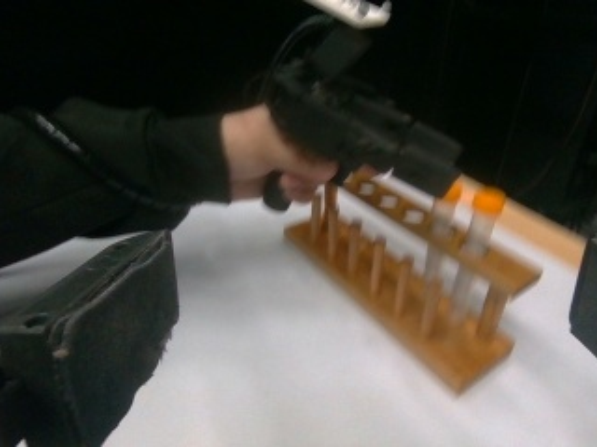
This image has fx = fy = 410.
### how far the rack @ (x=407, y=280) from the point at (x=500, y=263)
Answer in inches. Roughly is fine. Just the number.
3

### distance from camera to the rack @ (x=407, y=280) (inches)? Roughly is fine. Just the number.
12

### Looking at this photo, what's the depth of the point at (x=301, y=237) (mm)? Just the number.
429

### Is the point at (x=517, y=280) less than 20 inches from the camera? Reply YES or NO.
YES

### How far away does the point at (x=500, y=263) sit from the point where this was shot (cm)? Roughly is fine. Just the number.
27

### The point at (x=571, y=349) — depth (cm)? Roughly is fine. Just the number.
31

